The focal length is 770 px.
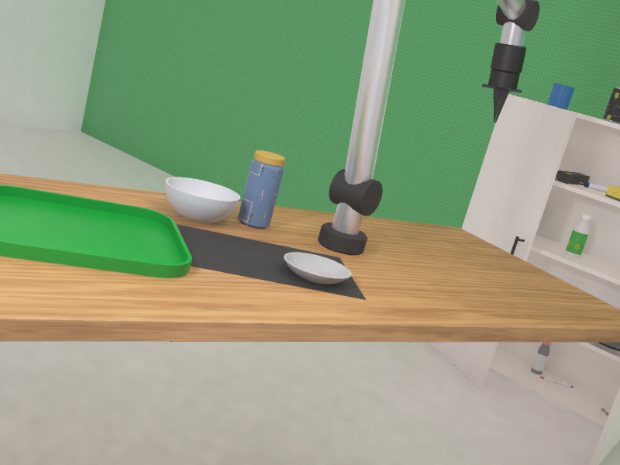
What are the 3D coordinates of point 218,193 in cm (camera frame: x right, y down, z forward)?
(-16.9, -7.2, 141.0)

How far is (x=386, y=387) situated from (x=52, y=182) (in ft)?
4.79

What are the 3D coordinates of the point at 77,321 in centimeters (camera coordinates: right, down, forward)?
(-25.6, 9.8, 84.2)

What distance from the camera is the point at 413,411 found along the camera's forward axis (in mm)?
2360

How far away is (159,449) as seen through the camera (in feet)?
5.93

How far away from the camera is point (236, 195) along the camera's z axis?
4.521ft

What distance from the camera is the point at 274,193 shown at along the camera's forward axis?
139.2 centimetres

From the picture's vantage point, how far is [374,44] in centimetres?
127.7

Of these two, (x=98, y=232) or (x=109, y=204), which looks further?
(x=109, y=204)

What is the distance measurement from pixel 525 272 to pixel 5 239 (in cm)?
106.6

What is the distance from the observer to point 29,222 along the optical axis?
3.595 ft

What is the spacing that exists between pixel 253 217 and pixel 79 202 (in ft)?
1.03

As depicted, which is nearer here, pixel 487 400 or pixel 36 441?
pixel 36 441

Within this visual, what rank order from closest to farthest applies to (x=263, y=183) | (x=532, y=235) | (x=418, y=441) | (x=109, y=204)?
1. (x=109, y=204)
2. (x=263, y=183)
3. (x=418, y=441)
4. (x=532, y=235)

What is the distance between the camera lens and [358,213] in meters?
1.39

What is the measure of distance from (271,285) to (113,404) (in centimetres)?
100.4

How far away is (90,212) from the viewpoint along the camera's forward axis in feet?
3.99
